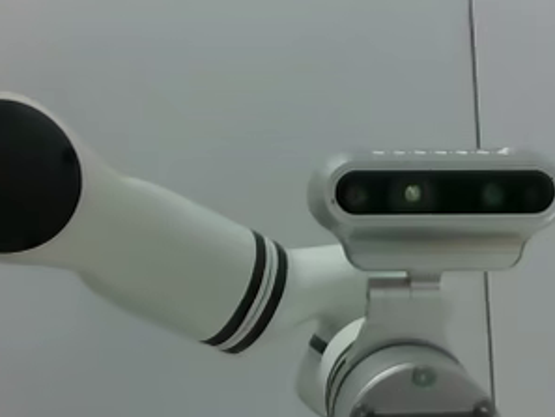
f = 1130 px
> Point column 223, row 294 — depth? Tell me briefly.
Relative to the camera, point column 223, row 294 sits at a depth of 18.6 in.
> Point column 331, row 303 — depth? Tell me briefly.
Relative to the camera, point column 331, row 303 sits at a depth of 19.7 in.
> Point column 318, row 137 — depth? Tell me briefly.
Relative to the camera, point column 318, row 137 sits at a depth of 27.9 in.
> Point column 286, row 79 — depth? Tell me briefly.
Relative to the camera, point column 286, row 79 sits at a depth of 27.9 in.
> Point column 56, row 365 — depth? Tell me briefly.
Relative to the camera, point column 56, row 365 sits at a depth of 28.7 in.
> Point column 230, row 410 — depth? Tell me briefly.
Relative to the camera, point column 230, row 410 sits at a depth of 28.4 in.
